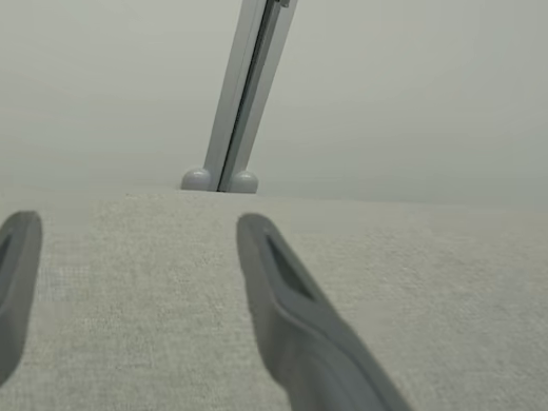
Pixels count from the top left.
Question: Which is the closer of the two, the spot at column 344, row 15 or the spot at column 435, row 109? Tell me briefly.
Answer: The closer one is the spot at column 344, row 15.

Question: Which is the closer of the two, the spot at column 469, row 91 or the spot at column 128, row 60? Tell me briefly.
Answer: The closer one is the spot at column 128, row 60.

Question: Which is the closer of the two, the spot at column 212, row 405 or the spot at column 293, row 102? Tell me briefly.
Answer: The closer one is the spot at column 212, row 405.

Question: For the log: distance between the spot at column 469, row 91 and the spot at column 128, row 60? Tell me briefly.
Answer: 48.0 cm

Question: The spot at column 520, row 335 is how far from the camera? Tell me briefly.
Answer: Close to 33.9 cm.

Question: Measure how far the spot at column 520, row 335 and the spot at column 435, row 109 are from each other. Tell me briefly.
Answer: 50.6 cm or so.

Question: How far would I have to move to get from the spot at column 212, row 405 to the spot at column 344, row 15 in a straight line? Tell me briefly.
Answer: I'd say 55.9 cm.

